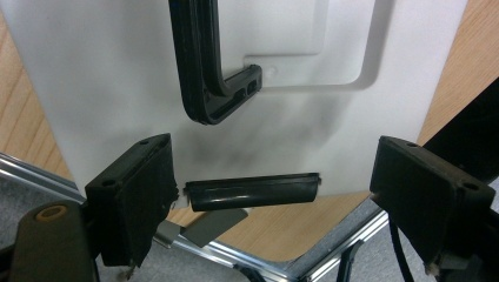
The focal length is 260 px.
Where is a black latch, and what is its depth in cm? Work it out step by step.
Position in the image: (253, 192)
Edges: (189, 197), (318, 187)
Apparent span = sqrt((318 - 189)^2 + (197 - 187)^2) = 129 px
Real span: about 6.6 cm
Distance from the camera = focal length * real span / apparent span = 260 * 6.6 / 129 = 13.3 cm
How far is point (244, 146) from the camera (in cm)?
12.0
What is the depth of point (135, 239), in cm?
6.9
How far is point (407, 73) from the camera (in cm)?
11.2
